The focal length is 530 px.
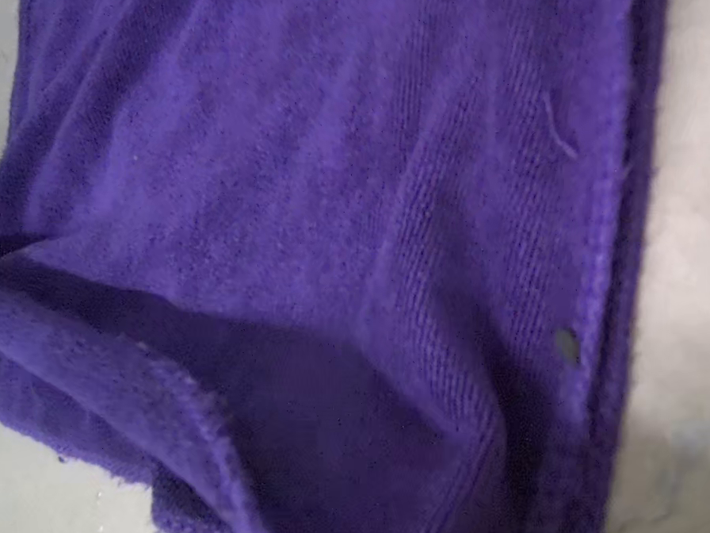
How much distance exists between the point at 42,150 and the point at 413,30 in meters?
0.17

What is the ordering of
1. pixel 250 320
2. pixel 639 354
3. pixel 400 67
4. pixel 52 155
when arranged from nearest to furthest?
pixel 639 354 < pixel 400 67 < pixel 250 320 < pixel 52 155

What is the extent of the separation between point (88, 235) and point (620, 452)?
0.578ft

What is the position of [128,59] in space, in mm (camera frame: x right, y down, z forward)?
(-67, -60, 191)

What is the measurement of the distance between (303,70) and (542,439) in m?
0.10

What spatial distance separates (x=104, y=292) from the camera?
0.19 metres

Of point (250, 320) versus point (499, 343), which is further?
point (250, 320)

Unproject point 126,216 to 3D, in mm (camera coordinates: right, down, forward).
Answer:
(-66, -14, 184)

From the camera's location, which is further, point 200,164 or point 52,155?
point 52,155

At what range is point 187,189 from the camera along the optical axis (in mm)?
162

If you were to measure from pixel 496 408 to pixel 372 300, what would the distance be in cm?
3.4

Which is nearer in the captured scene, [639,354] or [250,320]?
[639,354]

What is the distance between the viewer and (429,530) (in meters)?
0.09

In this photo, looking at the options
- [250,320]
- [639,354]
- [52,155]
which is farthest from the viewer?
[52,155]

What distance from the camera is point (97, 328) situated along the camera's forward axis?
184mm

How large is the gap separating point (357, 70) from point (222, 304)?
66 millimetres

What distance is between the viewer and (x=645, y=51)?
0.09m

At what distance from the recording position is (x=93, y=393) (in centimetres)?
16.2

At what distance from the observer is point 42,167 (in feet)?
0.74

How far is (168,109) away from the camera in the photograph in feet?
0.58

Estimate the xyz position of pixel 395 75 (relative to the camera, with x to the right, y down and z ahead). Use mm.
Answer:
(9, -38, 116)

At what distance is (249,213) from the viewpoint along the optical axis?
5.68 inches
